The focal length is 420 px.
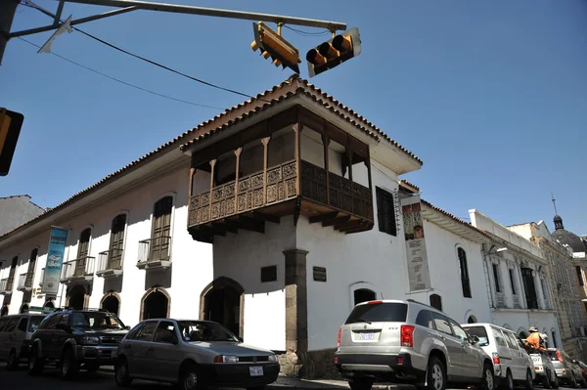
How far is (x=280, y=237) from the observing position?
12.2 m

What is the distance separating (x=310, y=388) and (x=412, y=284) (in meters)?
7.74

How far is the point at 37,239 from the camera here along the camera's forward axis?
2702 centimetres

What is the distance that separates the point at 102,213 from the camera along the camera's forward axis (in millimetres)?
20938

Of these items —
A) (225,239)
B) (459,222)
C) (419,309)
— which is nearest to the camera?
(419,309)

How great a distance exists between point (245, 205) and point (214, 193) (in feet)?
5.33

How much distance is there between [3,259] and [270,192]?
2983cm

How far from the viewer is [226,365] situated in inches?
284

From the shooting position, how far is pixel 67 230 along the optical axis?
899 inches

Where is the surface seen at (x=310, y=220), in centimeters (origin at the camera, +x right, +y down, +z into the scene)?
(51, 75, 1227)

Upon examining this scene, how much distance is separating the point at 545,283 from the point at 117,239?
31.2m

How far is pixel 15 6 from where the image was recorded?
5.78 m

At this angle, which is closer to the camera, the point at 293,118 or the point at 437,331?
the point at 437,331

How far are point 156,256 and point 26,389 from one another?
804 cm

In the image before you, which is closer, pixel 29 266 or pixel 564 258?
pixel 29 266

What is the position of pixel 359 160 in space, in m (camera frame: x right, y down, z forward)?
(2.28, -1.18, 14.34)

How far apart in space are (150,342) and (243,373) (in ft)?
7.80

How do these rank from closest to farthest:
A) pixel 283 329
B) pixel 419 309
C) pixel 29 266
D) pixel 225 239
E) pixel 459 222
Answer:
pixel 419 309 → pixel 283 329 → pixel 225 239 → pixel 459 222 → pixel 29 266

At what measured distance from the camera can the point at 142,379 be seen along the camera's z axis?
366 inches

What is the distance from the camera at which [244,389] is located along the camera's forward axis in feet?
28.3

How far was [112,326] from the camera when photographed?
1125 cm

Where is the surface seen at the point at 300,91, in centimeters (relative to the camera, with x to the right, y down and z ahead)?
(20, -276, 1108)

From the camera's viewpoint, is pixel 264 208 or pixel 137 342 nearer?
pixel 137 342
